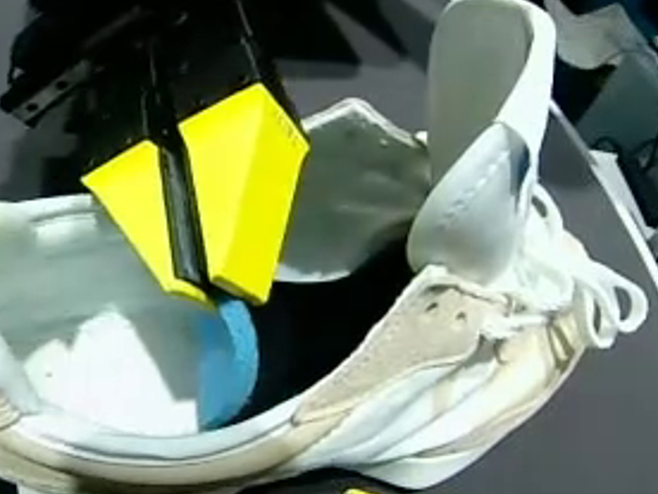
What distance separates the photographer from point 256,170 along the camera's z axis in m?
0.096

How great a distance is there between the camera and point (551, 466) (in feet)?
0.754

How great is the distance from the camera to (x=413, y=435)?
153 mm

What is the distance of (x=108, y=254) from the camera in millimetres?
121

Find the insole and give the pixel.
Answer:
(227,363)

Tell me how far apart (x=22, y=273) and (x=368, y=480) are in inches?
6.11

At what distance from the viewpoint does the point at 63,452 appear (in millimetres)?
85

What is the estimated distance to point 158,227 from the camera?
0.096m

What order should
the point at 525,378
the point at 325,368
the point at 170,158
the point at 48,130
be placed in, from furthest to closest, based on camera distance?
the point at 48,130 → the point at 325,368 → the point at 525,378 → the point at 170,158

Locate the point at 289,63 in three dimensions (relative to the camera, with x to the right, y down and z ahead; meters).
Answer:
(-0.022, -0.131, 0.346)

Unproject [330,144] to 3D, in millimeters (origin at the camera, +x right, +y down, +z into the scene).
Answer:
(1, -27, 135)

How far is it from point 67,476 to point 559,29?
2.294 metres

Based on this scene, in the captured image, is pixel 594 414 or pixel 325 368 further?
pixel 594 414

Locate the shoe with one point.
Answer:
(153,394)

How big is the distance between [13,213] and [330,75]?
0.288 m

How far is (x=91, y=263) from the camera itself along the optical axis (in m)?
0.121

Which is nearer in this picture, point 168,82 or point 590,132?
point 168,82

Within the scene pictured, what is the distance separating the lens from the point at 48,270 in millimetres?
114

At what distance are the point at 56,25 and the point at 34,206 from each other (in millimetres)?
69
